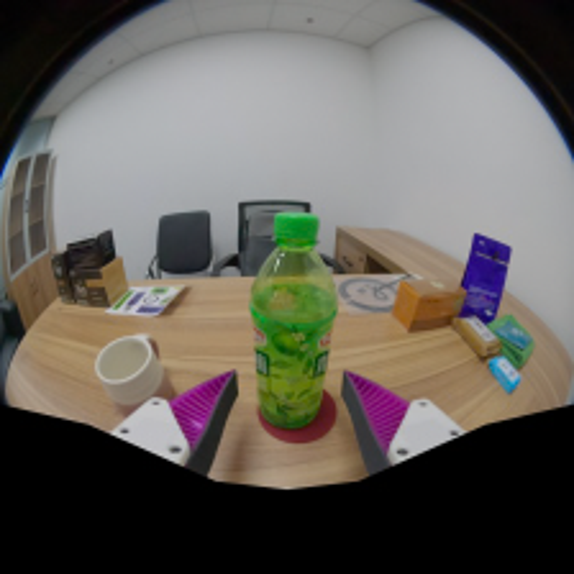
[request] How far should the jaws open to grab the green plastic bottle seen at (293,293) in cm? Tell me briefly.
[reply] Roughly 5.2 centimeters.
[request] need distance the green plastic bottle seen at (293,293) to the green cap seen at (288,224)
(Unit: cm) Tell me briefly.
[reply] 4.2 centimeters or so.
